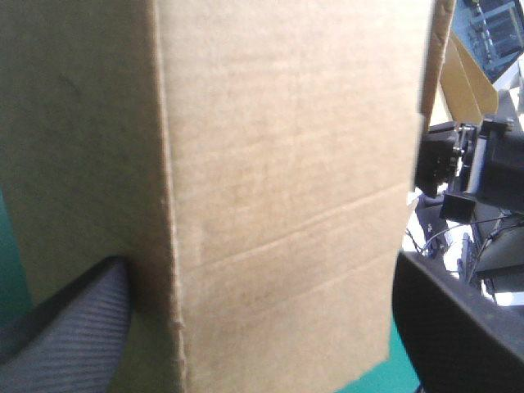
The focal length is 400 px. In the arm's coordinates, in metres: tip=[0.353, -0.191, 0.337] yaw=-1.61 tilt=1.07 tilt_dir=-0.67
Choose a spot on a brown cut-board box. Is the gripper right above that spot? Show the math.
Brown cut-board box: at (224, 143)
Where the gripper would land: (247, 285)
Gap right in the picture ≈ -0.026 m
Gap up in the picture ≈ 0.032 m
Picture right, in the arm's axes = (cos(yaw), sin(yaw)) = (cos(-1.61), sin(-1.61)) = (-0.039, -0.999)
Picture up, in the arm's axes = (-sin(yaw), cos(yaw)) = (0.999, -0.039)
Move = gap right × picture right + gap up × picture up = -0.026 × (-0.039, -0.999) + 0.032 × (0.999, -0.039) = (0.033, 0.025) m
New position = tip + move = (0.353, -0.191) + (0.033, 0.025) = (0.386, -0.166) m
Distance to move = √(0.033² + 0.025²) = 0.041 m
Lined up (within 0.02 m)? 0.041 ≥ 0.02, so no
